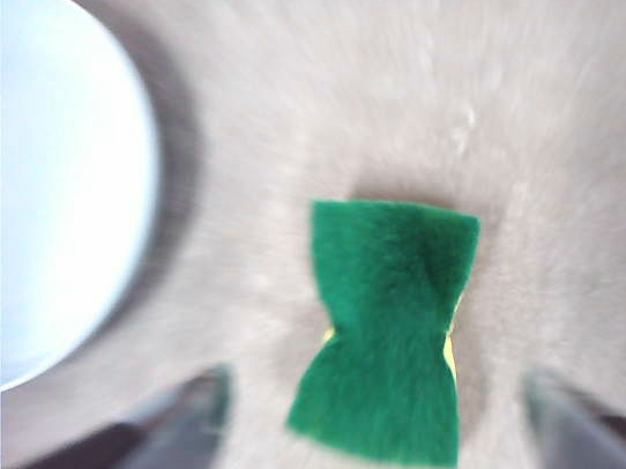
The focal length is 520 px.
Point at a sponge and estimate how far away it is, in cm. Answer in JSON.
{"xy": [387, 327], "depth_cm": 20.1}
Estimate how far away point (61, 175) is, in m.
0.258
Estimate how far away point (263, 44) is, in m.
0.253
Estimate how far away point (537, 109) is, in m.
0.229
